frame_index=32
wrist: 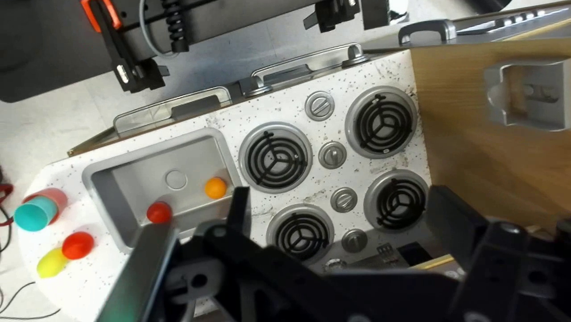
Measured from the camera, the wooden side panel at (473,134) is 18 inches away.
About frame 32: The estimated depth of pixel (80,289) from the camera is 24 inches.
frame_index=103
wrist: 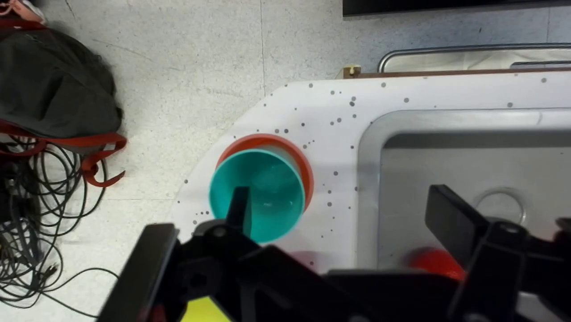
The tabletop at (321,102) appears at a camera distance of 9 inches.
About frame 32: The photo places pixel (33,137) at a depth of 42 inches.
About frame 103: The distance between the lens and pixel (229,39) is 30 inches.
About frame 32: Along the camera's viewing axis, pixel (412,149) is 24 inches out.
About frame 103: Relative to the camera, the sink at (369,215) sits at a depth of 9 inches.
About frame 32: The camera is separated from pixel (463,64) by 18 inches.
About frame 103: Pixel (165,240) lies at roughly 4 inches from the camera.
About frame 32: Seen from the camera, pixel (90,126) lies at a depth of 42 inches.
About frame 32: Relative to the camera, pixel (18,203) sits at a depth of 44 inches.
